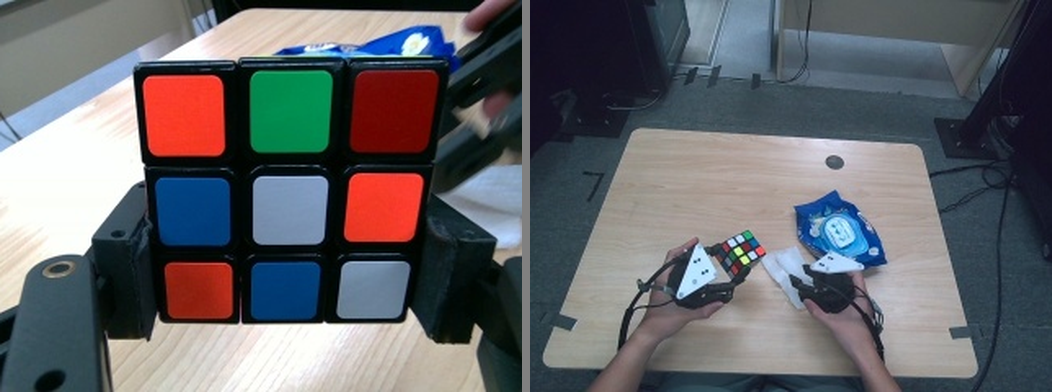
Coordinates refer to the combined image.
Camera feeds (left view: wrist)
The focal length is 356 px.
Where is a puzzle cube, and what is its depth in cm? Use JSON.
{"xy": [289, 191], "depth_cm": 7.9}
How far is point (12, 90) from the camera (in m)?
1.357
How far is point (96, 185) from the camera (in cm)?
32.3
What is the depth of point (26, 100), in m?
1.406
